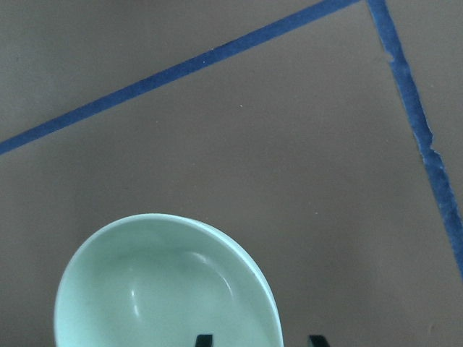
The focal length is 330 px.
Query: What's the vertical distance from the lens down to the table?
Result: 21.9 centimetres.
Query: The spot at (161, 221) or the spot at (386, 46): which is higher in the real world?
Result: The spot at (161, 221).
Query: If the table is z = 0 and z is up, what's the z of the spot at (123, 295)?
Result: 2.1 centimetres.
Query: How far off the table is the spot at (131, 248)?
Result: 3.3 centimetres.
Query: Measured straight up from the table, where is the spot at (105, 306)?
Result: 3.0 centimetres.
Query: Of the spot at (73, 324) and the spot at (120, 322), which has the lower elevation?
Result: The spot at (120, 322).
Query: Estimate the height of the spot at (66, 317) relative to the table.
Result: 5.1 centimetres.
